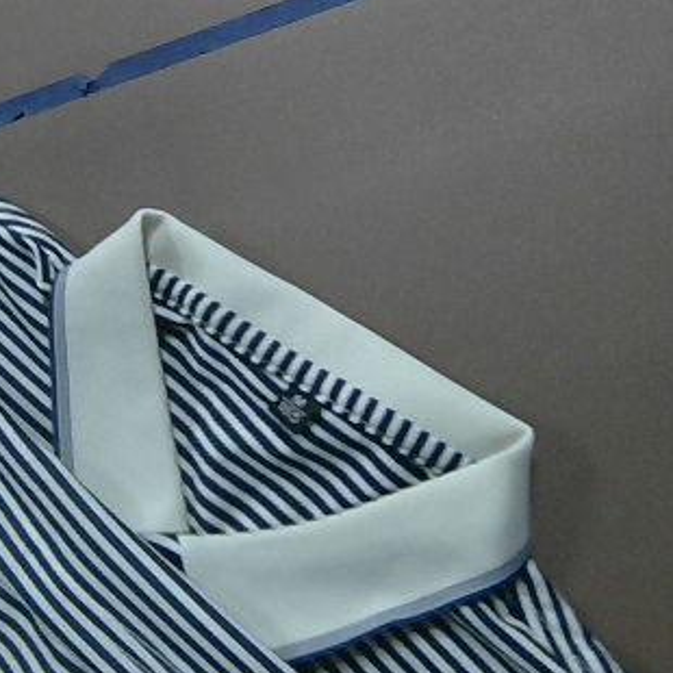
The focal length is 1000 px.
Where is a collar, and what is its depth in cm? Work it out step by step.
Position in the image: (309, 587)
Opposite edges: (55, 330), (486, 590)
Apparent span = √((486 - 55)² + (590 - 330)²) = 503 px
Physical span ≈ 17.5 cm
Depth = focal length · physical span / apparent span = 1000 · 17.5 / 503 = 34.8 cm
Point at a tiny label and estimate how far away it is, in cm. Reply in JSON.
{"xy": [296, 409], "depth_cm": 34.6}
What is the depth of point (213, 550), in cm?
33.8
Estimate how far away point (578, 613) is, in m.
0.33
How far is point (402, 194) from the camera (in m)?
0.37
